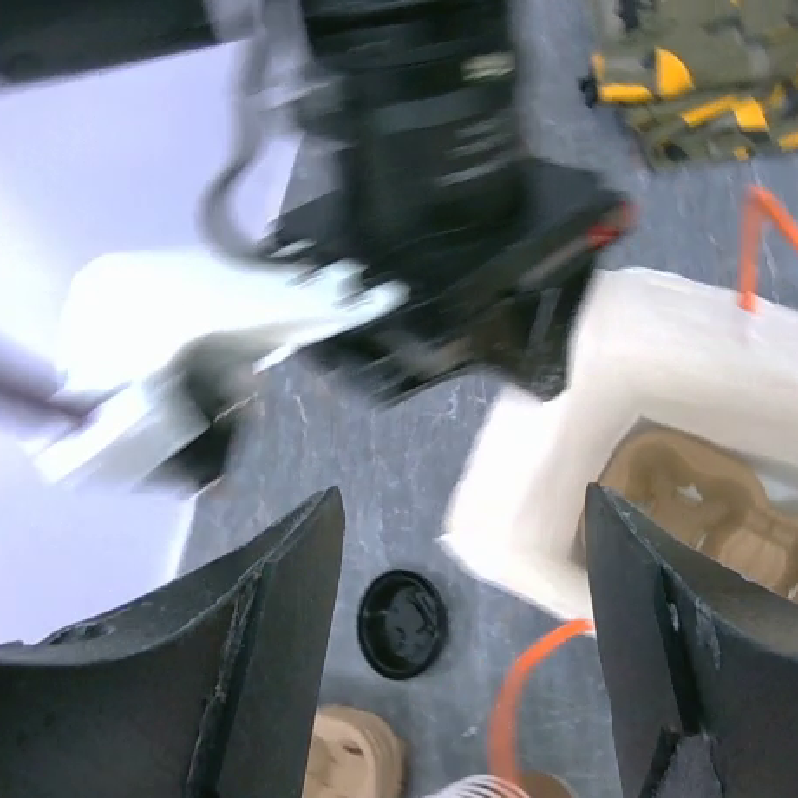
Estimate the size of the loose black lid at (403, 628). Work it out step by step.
Physical span ≈ 8.9 cm
Opposite edges: (403, 569), (403, 679)
Span in pixels = 679 - 569 = 110 px
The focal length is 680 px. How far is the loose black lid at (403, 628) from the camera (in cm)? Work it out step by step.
Distance from the camera = focal length * physical span / span in pixels = 680 * 8.9 / 110 = 55.0 cm
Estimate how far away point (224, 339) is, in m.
0.148
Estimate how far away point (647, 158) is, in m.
0.590
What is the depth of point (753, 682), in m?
0.061
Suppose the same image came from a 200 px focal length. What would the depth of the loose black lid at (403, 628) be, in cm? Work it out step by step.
Distance from the camera = focal length * physical span / span in pixels = 200 * 8.9 / 110 = 16.2 cm
